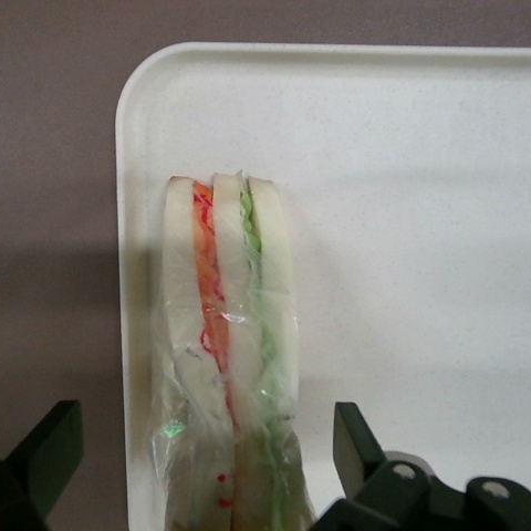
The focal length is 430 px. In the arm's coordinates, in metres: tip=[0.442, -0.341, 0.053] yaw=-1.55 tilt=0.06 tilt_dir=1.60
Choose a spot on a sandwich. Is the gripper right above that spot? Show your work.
Sandwich: pixel (228, 353)
Going straight down, the gripper lands at: (211, 408)
Error right in the image ≈ 0.009 m
Error up in the image ≈ 0.028 m
Image right, in the arm's axes = (cos(yaw), sin(yaw)) = (cos(-1.55), sin(-1.55)) = (0.021, -1.000)
Image up, in the arm's axes = (-sin(yaw), cos(yaw)) = (1.000, 0.021)
Move = error right × image right + error up × image up = 0.009 × (0.021, -1.000) + 0.028 × (1.000, 0.021) = (0.028, -0.008) m
Goal = tip + move = (0.442, -0.341) + (0.028, -0.008) = (0.470, -0.349) m
Distance to move = √(0.028² + (-0.008)²) = 0.029 m
Lined up (within 0.02 m)? 0.029 ≥ 0.02, so no
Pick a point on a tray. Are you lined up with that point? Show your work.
Tray: pixel (416, 200)
Going straight down, the gripper lands at: (211, 408)
Error right in the image ≈ 0.090 m
Error up in the image ≈ 0.077 m
Image right, in the arm's axes = (cos(yaw), sin(yaw)) = (cos(-1.55), sin(-1.55)) = (0.021, -1.000)
Image up, in the arm's axes = (-sin(yaw), cos(yaw)) = (1.000, 0.021)
Move = error right × image right + error up × image up = 0.090 × (0.021, -1.000) + 0.077 × (1.000, 0.021) = (0.079, -0.088) m
Goal = tip + move = (0.442, -0.341) + (0.079, -0.088) = (0.521, -0.429) m
Distance to move = √(0.079² + (-0.088)²) = 0.118 m
Lined up (within 0.02 m)? 0.118 ≥ 0.02, so no
